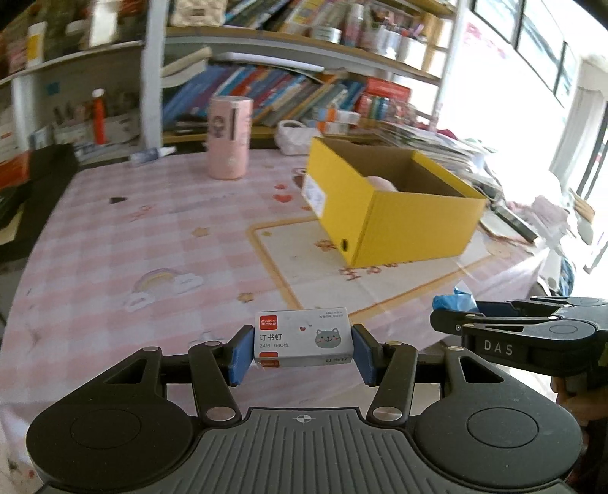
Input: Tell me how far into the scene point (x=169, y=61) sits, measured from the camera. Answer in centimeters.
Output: 63.4
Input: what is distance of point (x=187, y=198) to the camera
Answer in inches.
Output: 18.4
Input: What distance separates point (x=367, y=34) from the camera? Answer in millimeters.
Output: 639
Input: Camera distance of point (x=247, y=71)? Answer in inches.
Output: 25.4
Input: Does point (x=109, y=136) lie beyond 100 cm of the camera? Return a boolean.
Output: False
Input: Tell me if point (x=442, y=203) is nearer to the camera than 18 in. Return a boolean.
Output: True
